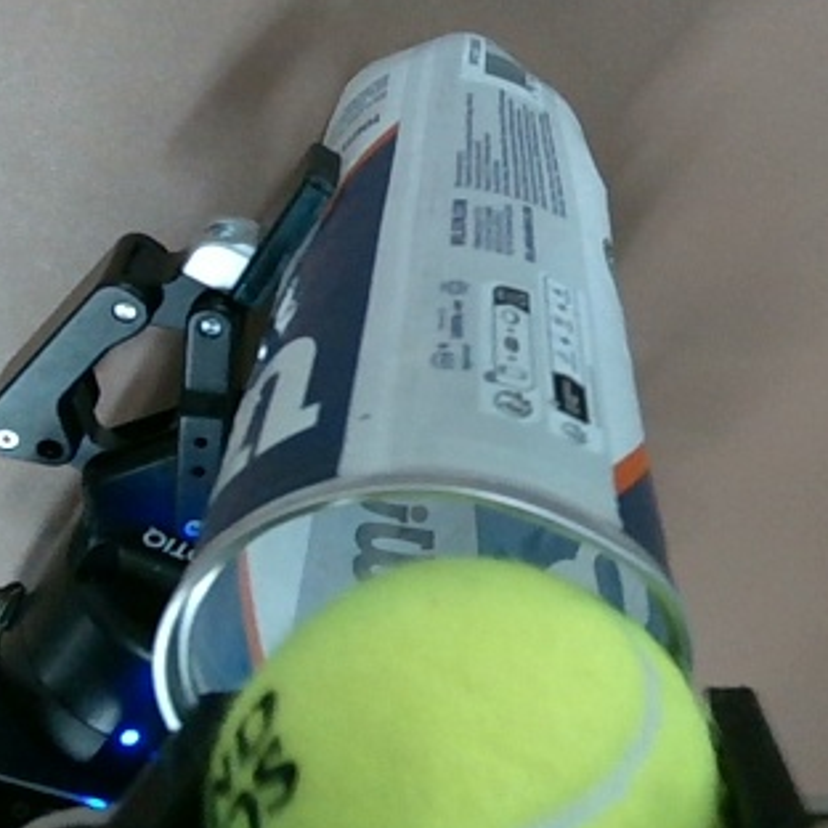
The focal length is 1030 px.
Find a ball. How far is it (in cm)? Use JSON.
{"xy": [465, 786], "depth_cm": 10.3}
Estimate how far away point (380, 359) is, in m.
0.154
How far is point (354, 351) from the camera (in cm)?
15.8
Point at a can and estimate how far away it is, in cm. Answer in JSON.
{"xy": [441, 407], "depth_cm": 14.4}
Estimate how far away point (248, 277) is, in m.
0.235
